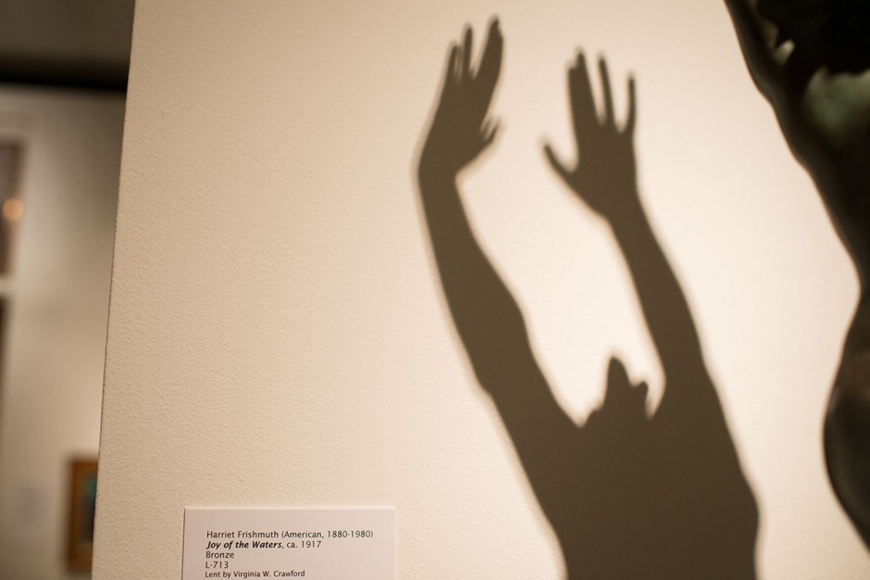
Q: What distance is the white label card from the camera at? No need to be exact.
A: approx. 0.66 metres
Q: Where along the depth axis is the spot at (x=307, y=107), counting from the camera? No need to be exact.
A: approx. 0.72 metres
Q: is the spot at (x=669, y=107) behind the spot at (x=853, y=422) depth-wise
A: yep
Q: What's the distance to the spot at (x=443, y=484) from the camera position? No need to be exact.
A: approx. 0.69 metres
Q: how far is it the white label card @ (x=289, y=543) to the spot at (x=443, y=484)
No need to be exact.
A: approx. 0.11 metres
Q: Could you work out the distance between the spot at (x=669, y=107) and the spot at (x=853, y=422)? No need to be exact.
A: approx. 0.35 metres
